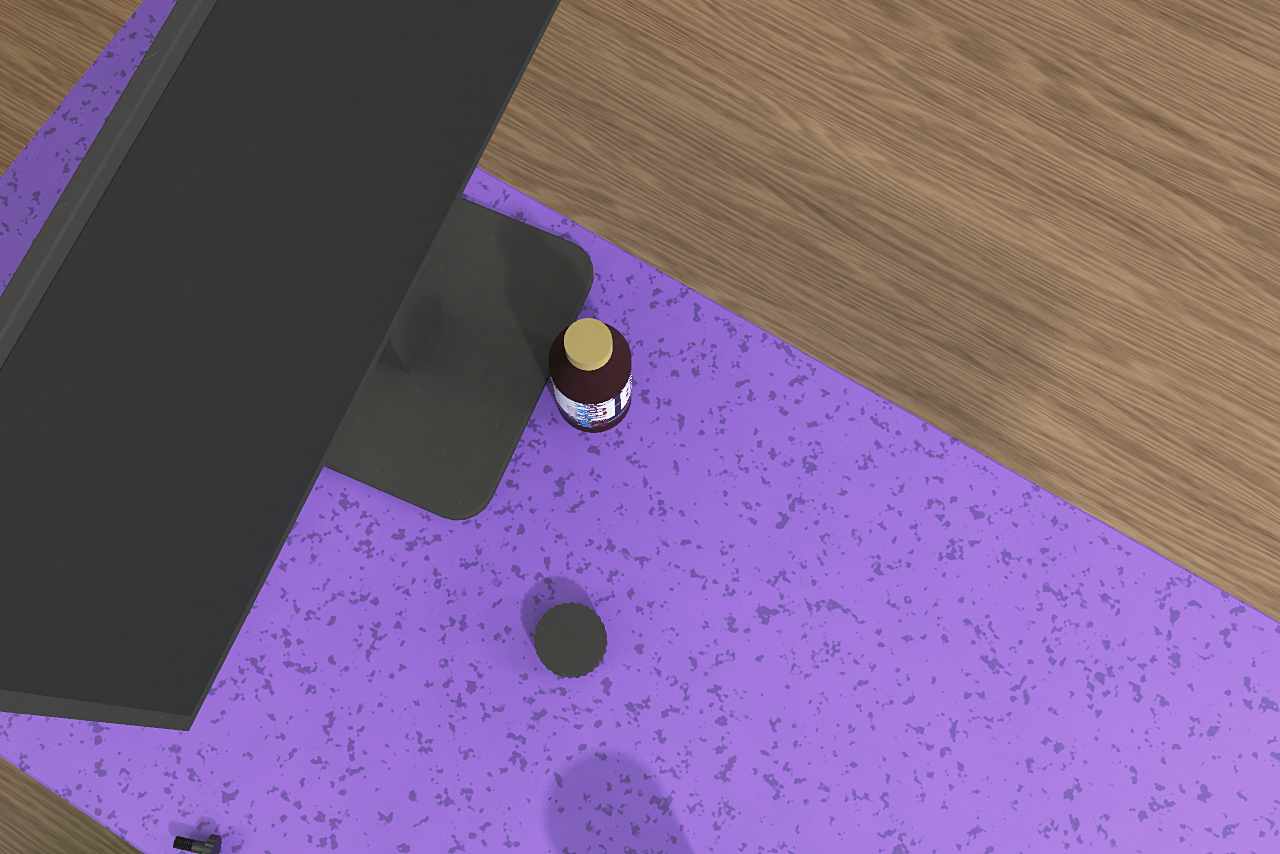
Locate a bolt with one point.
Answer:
[199, 845]

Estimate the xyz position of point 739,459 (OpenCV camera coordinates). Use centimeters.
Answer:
(7.0, 2.3, 90.7)

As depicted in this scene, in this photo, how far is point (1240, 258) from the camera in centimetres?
190.7

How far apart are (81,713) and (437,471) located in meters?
0.335

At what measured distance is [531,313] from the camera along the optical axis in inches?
36.39

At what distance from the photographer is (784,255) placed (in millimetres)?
1905

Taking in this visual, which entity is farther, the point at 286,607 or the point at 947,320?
the point at 947,320

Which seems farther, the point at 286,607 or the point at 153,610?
the point at 286,607

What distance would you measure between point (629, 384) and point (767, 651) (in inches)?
7.96

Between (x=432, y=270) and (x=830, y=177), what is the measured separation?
112.6cm

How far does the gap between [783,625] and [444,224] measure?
0.348m

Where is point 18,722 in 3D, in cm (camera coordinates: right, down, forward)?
(-41.1, 19.6, 85.8)

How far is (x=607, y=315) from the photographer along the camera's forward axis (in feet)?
3.067

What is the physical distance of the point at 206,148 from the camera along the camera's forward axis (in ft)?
1.641

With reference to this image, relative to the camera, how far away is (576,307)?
92.6cm

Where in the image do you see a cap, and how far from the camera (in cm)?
[570,640], 85.1 cm

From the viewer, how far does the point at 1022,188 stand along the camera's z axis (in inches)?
76.18

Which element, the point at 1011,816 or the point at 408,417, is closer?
the point at 1011,816

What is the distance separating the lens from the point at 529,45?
2.763 ft
